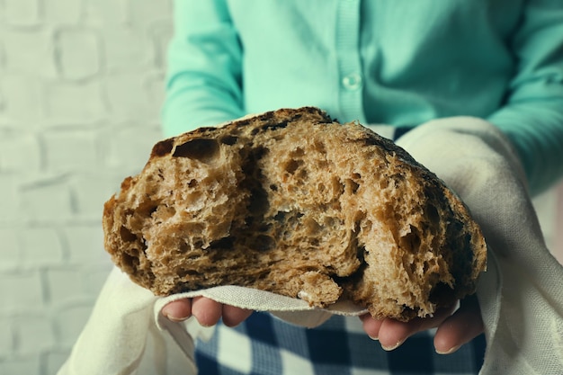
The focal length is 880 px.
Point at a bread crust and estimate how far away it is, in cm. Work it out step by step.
Position in the image: (297, 218)
Opposite edges: (111, 199), (483, 239)
Span in the image = sqrt((483 - 111)**2 + (239 - 199)**2) = 374 px
Actual span ~ 22.0 cm
Depth = focal length * actual span / span in the image = 880 * 22.0 / 374 = 51.8 cm
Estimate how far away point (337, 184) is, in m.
0.51
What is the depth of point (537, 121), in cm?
65.2
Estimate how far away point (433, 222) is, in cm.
48.5
